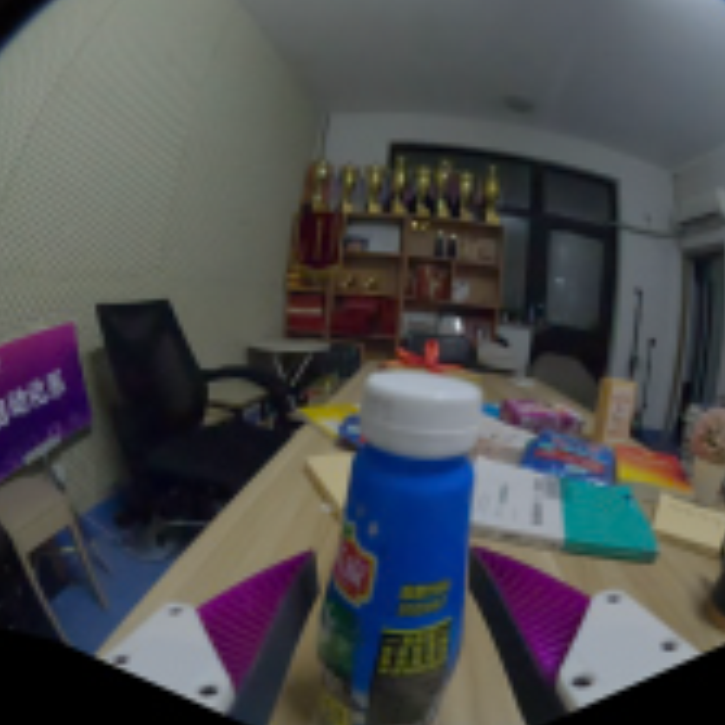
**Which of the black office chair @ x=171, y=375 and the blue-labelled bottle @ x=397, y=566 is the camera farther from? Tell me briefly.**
Probably the black office chair.

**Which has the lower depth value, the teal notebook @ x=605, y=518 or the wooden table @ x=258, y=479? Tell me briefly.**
That's the teal notebook.

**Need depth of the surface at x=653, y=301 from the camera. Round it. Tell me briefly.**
About 3.0m.

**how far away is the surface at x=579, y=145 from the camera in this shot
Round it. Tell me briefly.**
Estimated at 2.9m.

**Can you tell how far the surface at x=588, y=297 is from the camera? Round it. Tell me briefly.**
Around 3.2m.

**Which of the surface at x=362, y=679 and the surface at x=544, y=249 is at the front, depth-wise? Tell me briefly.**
The surface at x=362, y=679, by the look of it.

